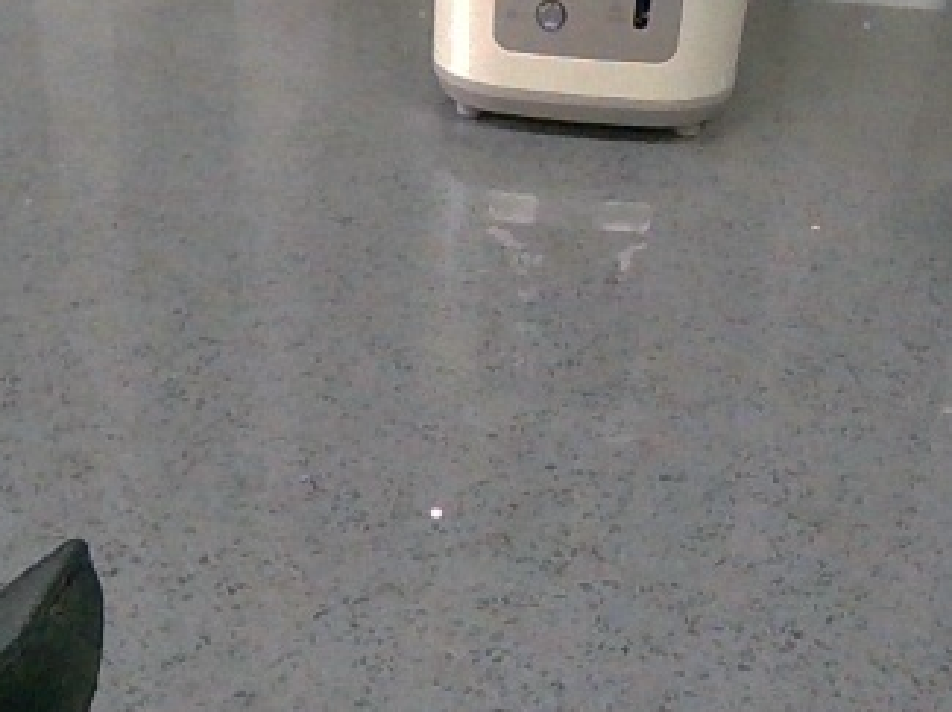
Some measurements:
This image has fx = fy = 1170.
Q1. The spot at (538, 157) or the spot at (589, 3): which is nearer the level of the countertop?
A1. the spot at (538, 157)

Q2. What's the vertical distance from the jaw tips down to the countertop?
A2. 14.7 cm

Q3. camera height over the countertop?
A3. 21.9 cm

